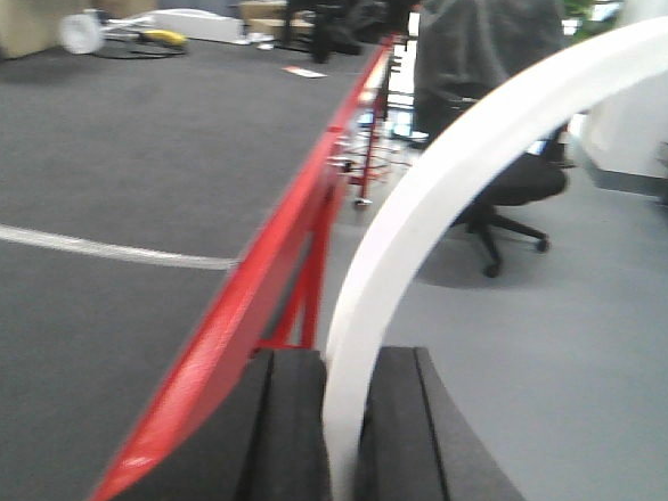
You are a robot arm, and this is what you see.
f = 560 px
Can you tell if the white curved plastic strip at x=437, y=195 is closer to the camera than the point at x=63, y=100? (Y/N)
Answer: Y.
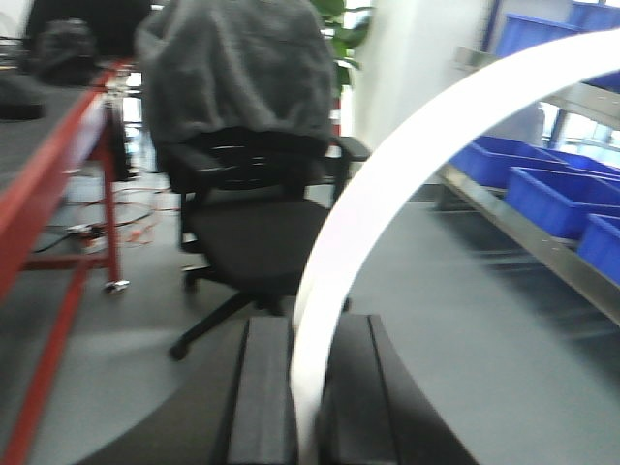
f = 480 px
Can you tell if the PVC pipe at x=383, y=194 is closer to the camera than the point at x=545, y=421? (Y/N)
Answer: Y.
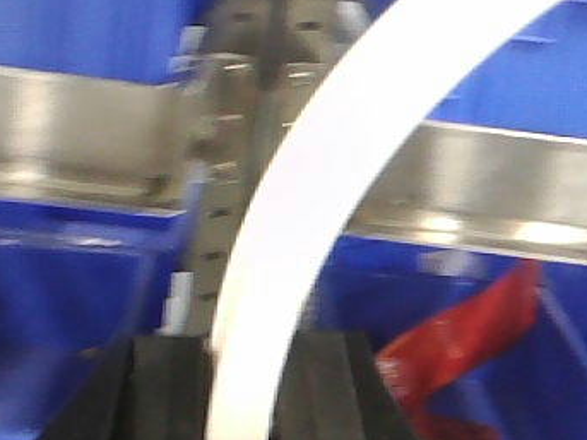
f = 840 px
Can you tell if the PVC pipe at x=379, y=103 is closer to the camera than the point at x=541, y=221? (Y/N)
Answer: Y.
